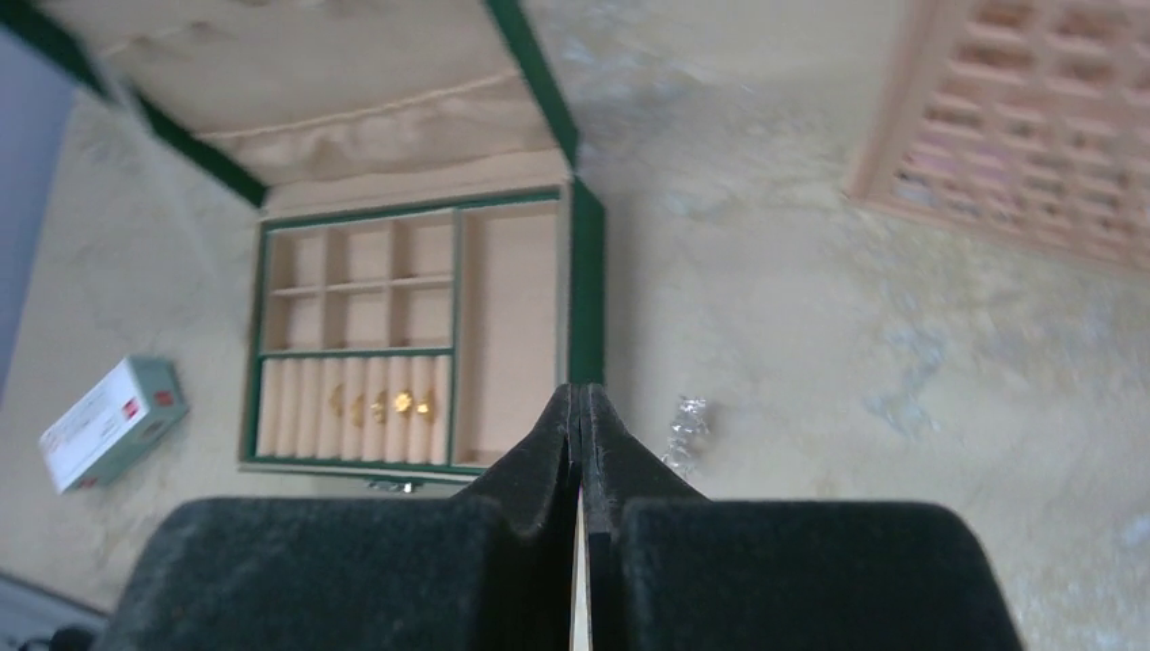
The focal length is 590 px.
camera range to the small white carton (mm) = 450
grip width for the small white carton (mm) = 63
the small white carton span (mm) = 124
